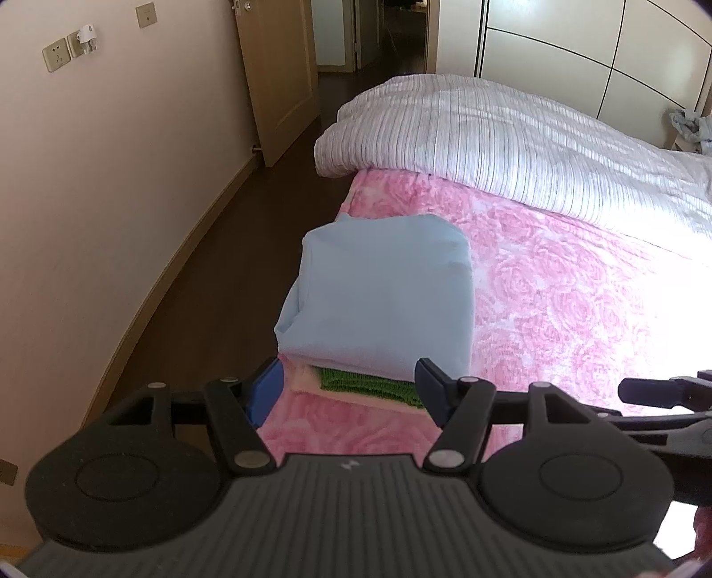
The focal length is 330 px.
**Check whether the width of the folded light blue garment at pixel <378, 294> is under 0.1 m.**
nope

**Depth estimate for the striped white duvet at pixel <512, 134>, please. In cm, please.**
69.9 cm

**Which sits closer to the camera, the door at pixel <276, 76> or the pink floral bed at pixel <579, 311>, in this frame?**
the pink floral bed

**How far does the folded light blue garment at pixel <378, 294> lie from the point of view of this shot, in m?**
0.406 m

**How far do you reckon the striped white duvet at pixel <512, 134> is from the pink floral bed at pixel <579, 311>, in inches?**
18.2 in

